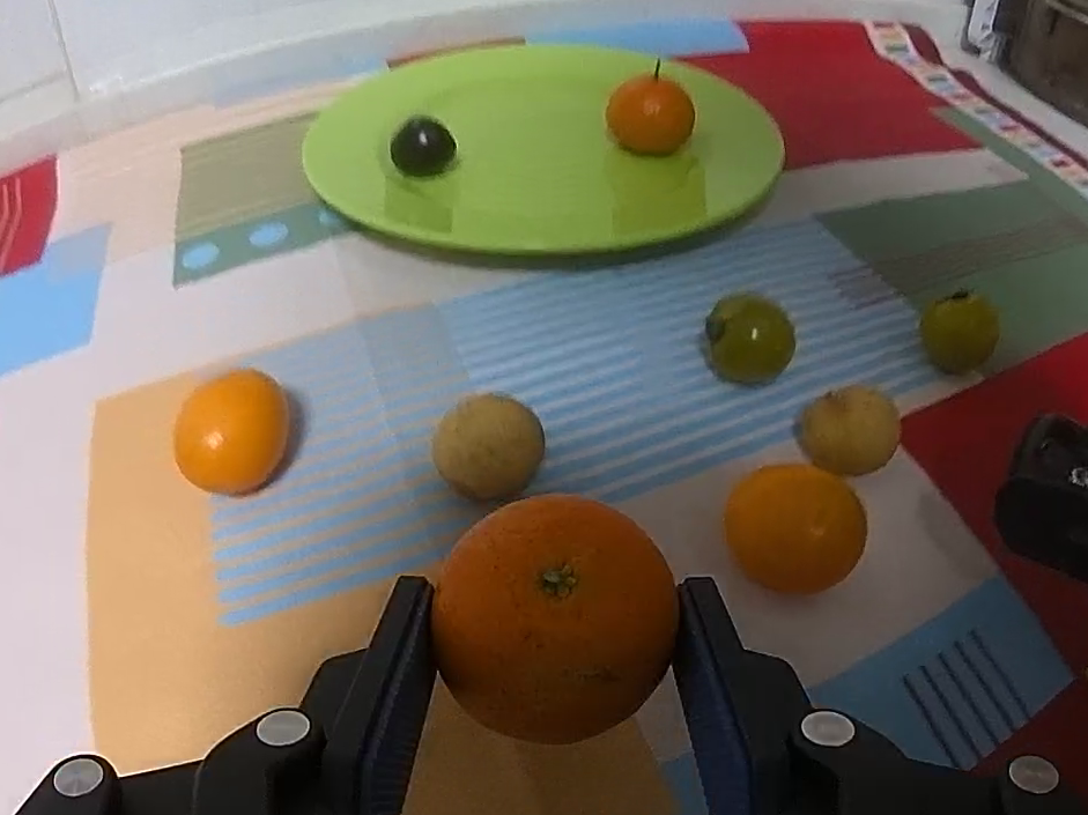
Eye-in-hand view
Teleop here, how wide is the large orange @ [559, 598] so I can set the jaws?
(A) 4 centimeters
(B) 2 centimeters
A
Quick check: how far is the dark round fruit @ [423, 149] from the large orange @ [559, 598]?
(A) 24 centimeters
(B) 47 centimeters
A
Depth reading at the green plate?
(A) 15 centimeters
(B) 8 centimeters
(C) 59 centimeters
(D) 30 centimeters
D
